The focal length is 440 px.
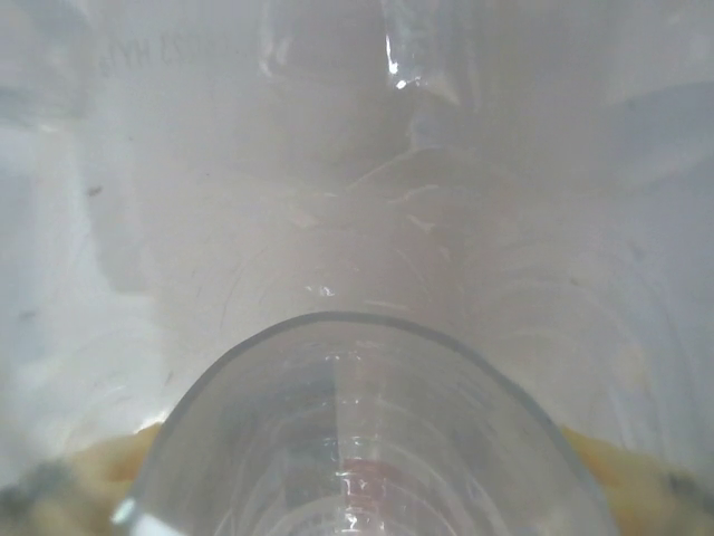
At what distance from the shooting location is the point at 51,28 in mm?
149

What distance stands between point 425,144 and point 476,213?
30 mm

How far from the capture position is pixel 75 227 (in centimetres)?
16.4

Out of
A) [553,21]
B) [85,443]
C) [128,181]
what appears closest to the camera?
[553,21]

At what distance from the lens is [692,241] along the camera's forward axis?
0.491 feet

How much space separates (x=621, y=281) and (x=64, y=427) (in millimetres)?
227

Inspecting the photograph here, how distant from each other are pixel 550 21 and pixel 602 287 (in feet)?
0.297

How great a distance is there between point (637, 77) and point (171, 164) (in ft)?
0.525

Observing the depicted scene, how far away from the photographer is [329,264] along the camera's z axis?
15.9cm

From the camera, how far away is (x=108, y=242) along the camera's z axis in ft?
0.539

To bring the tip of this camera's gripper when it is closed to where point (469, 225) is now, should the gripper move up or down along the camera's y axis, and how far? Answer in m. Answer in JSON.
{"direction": "up", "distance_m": 0.049}

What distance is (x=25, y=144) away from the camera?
159mm

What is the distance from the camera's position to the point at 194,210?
16.0 centimetres

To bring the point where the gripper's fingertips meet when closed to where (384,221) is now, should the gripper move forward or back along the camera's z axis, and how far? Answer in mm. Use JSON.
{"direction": "forward", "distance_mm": 61}

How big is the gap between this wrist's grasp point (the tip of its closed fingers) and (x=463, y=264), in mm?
79

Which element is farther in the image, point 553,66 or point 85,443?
point 85,443

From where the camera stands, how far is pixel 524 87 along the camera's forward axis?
143 mm

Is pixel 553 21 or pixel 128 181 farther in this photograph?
pixel 128 181

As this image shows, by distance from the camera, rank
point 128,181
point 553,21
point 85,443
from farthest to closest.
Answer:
1. point 85,443
2. point 128,181
3. point 553,21

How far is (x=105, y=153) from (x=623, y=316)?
0.195m

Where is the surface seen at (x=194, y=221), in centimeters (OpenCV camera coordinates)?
(-5.9, -1.7, 16.0)

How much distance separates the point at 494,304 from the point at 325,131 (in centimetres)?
8.5

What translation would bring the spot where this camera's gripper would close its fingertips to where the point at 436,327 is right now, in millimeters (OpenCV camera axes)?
(28, -12, 65)

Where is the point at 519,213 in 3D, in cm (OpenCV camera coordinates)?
(5.7, -1.9, 15.1)

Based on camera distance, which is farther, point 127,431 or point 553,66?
point 127,431

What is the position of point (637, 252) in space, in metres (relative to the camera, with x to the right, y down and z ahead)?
(0.099, -0.005, 0.152)

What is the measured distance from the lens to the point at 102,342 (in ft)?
0.568
